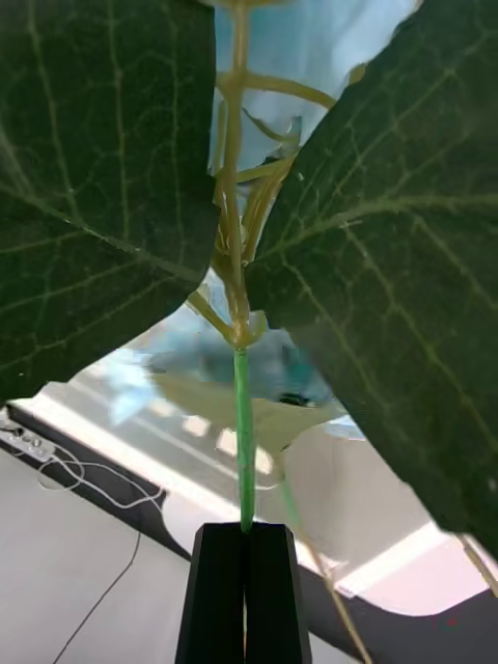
distance camera to the surface at <317, 518>: 257 mm
straight-line distance the surface at <317, 518> to the surface at <362, 477>: 40 mm
viewer distance to the surface at <381, 555>: 223 mm
estimated 3D distance, the surface at <426, 598> to the surface at <381, 555>: 278 mm
distant one of the surface at <104, 435>, the surface at <407, 540>: The surface at <104, 435>
the surface at <385, 489> distance from lens: 240 mm
farthest of the surface at <362, 477> and the surface at <426, 598>: The surface at <426, 598>
